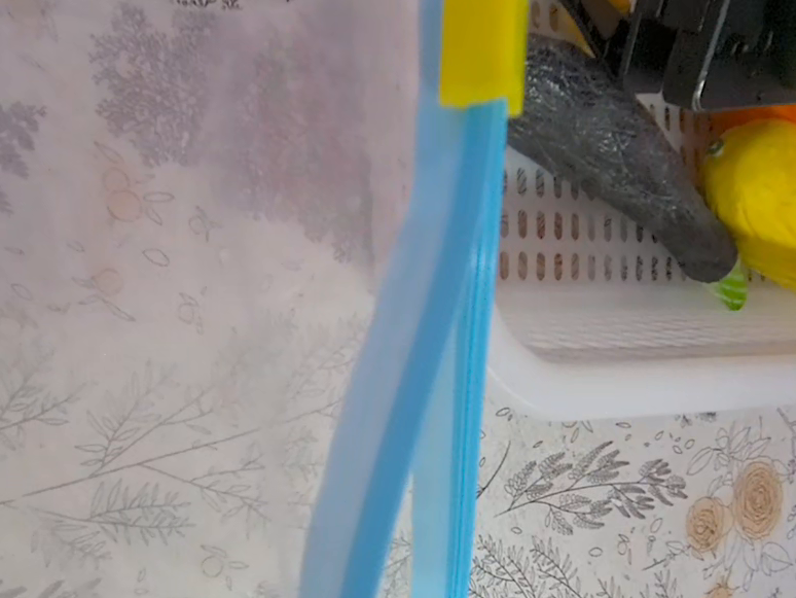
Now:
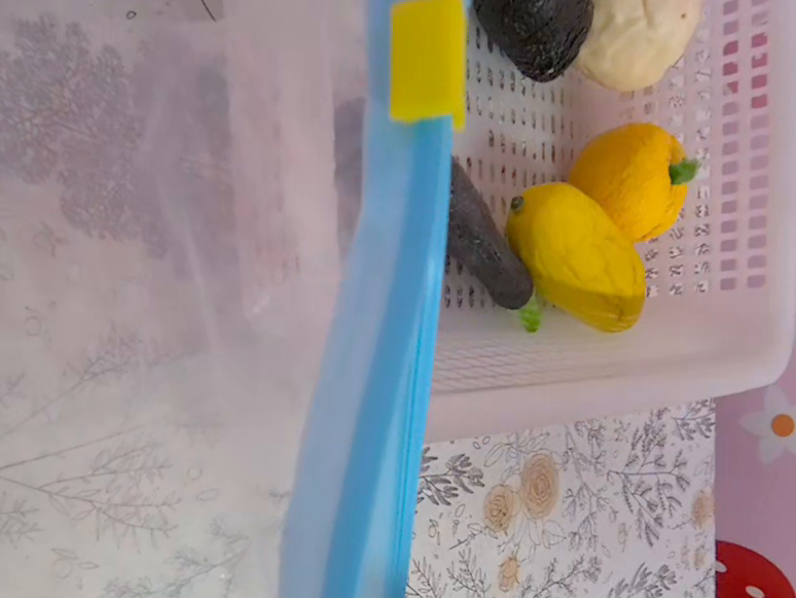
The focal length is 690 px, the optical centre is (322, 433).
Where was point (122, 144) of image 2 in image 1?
[279, 121]
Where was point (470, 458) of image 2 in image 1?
[669, 464]
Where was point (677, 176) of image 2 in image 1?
out of view
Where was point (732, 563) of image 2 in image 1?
out of view
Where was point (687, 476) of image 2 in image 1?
out of view
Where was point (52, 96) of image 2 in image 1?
[209, 74]
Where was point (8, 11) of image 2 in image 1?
out of view
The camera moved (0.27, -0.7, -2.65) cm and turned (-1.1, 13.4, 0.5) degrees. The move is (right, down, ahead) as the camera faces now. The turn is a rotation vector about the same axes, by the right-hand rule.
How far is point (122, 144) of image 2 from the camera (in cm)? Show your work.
Same point in image 1: (279, 121)
Lens distortion: small, but non-square pixels can throw off triangulation
Depth ≈ 26.3 cm
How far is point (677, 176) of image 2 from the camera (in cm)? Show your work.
Same point in image 1: out of view, so can't triangulate
Depth ≈ 38.4 cm
